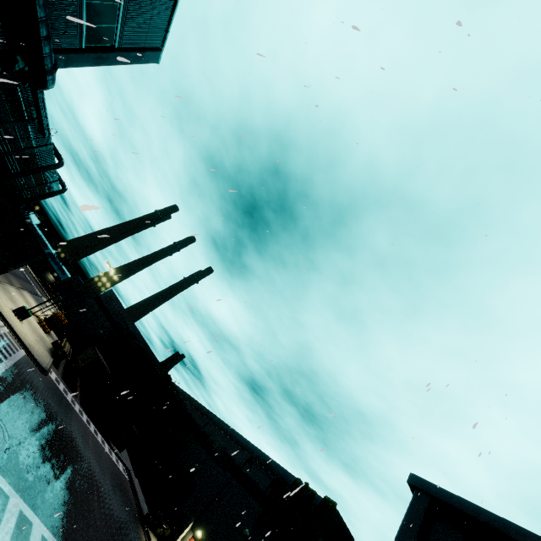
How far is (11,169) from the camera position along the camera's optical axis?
47688 millimetres

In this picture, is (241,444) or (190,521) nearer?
(190,521)

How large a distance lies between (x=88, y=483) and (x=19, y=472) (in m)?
8.64

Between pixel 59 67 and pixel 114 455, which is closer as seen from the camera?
pixel 59 67

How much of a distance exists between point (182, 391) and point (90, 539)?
121 ft

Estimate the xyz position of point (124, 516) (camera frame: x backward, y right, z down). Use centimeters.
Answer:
(-2081, -1122, 1889)

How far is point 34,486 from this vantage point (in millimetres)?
12039

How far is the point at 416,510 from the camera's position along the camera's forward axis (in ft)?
57.9

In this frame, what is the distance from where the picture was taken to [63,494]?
1411 centimetres

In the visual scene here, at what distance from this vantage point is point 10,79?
31.6 m

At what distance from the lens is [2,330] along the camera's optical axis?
22.0 meters

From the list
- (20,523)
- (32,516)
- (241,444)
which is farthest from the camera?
(241,444)

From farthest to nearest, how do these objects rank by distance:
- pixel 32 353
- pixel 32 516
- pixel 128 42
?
pixel 32 353, pixel 128 42, pixel 32 516

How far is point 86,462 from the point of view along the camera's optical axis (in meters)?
20.5

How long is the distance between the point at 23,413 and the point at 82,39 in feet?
66.0

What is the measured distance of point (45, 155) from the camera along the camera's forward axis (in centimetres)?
4850

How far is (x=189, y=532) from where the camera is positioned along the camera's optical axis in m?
23.8

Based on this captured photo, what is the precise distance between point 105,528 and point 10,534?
32.1ft

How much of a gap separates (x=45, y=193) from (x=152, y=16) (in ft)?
223

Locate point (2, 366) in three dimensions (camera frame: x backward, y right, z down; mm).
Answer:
(-17344, -17154, 6152)

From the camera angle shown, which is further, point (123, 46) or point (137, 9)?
point (123, 46)

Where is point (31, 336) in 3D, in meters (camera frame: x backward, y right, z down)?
(-28.53, -25.19, 7.00)

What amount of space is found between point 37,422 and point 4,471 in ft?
24.0
